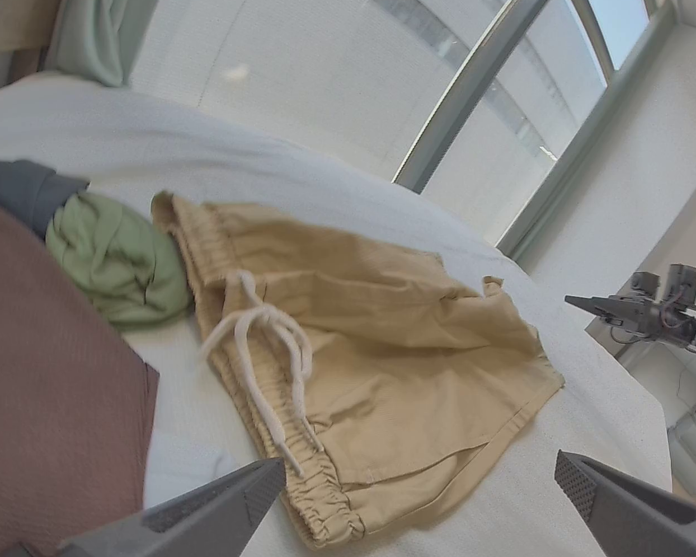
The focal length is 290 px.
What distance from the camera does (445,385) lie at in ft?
0.814

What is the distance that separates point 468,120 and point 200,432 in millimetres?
1663

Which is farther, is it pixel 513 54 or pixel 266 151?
pixel 513 54

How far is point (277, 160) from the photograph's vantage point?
691 millimetres

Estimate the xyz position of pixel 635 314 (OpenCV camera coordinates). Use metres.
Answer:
(0.392, 0.039, 0.274)

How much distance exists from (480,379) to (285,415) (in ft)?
0.737

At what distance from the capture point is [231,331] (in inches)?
6.92

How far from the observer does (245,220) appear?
8.50 inches

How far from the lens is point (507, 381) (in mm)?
298

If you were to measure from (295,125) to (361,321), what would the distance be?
47.50 inches

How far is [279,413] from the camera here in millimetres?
151

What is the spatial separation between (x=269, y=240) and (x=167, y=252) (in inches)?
2.98

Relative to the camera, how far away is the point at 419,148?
4.673ft

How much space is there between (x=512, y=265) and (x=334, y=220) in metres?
1.010

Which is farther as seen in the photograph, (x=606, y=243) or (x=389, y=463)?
(x=606, y=243)

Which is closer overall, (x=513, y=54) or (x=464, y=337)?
(x=464, y=337)

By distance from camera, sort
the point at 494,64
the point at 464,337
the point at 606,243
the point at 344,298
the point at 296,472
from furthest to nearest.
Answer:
1. the point at 606,243
2. the point at 494,64
3. the point at 464,337
4. the point at 344,298
5. the point at 296,472

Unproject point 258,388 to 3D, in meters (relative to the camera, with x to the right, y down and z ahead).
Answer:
(-0.052, 0.060, 0.155)

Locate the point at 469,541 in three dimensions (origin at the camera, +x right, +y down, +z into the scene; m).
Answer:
(0.069, 0.167, 0.128)

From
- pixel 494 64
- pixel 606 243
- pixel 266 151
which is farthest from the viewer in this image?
pixel 606 243

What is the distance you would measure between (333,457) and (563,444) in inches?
11.60

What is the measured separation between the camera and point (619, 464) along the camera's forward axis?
23.9cm

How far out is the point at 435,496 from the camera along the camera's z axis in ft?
0.467
